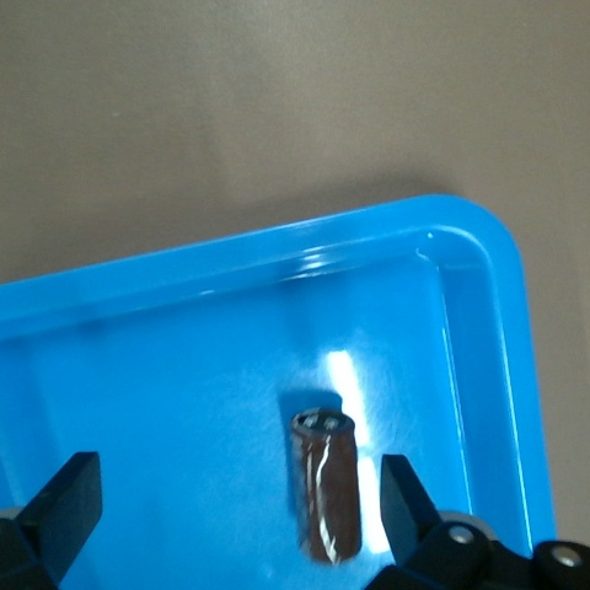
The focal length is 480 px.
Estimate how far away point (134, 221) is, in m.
0.212
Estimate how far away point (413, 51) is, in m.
0.206
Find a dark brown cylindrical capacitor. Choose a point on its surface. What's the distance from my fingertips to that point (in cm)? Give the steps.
Where the fingertips would meet: pixel (240, 480), depth ~ 16.4 cm
Dark brown cylindrical capacitor: pixel (322, 433), depth ~ 20.2 cm
Ahead = object depth - fingertip depth = 20.2 - 16.4 = 3.8 cm
Right of the fingertips ~ 3.2 cm
Down from the fingertips ~ -0.6 cm
Total distance = sqrt(ahead**2 + right**2 + down**2) = sqrt(3.8**2 + 3.2**2 + (-0.6)**2) = 5.0 cm
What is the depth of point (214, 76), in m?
0.204
